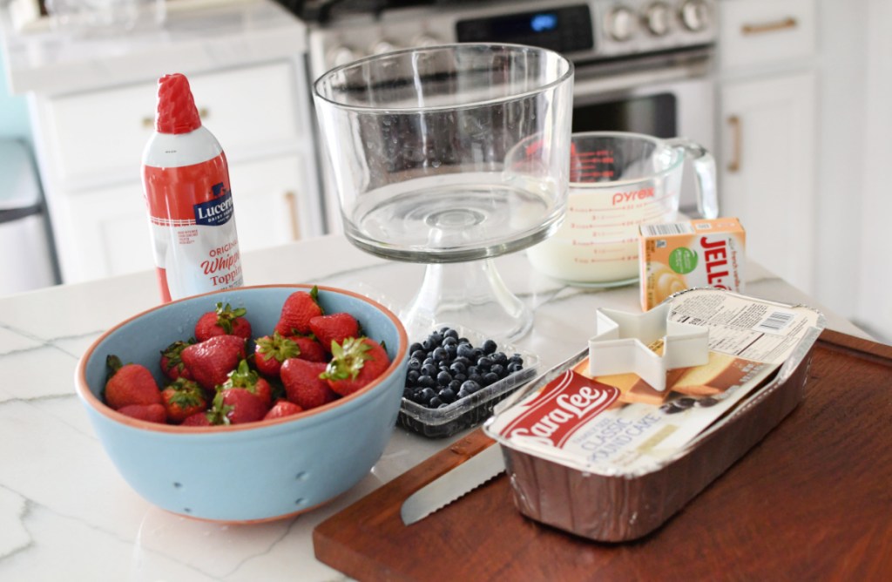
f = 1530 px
Question: Tell me how far into the scene the glass trifle bowl at (450, 169) sits, measured from the camera. (in m)
Answer: 1.198 m

Question: Tell me how far into the scene the aluminum foil loaf pan at (649, 430) sits, measured from the camera. (in m)
Answer: 0.919 m

Question: Tell me how far into the scene the spot at pixel (585, 277) sits, measured from the camera. (in m)
Answer: 1.262 m

Question: Tell me how far into the scene the glass measuring cup at (620, 203) sits, measured from the camera. (in m)
Answer: 1.256 m

Question: Tell me how far into the scene the star-shaped cookie cutter at (635, 341) sits, measured from the camera. (in m)
Answer: 0.969 m

Question: Tell me how far into the scene the plastic blueberry container at (470, 402) sits, measured from the camera. (in m)
Answer: 1.047 m

Question: So how far away from us is the aerosol whipped cream can at (189, 198) in this picture? (in m)
Answer: 1.087 m

Question: how far away is the spot at pixel (634, 373) from the camera in this shot
(in m)
Answer: 0.977 m

